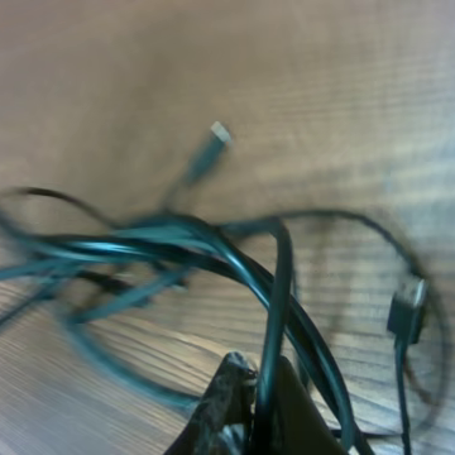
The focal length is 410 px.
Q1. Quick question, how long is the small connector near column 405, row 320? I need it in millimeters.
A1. About 29 millimeters

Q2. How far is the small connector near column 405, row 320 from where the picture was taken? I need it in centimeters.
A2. About 18.6 centimeters

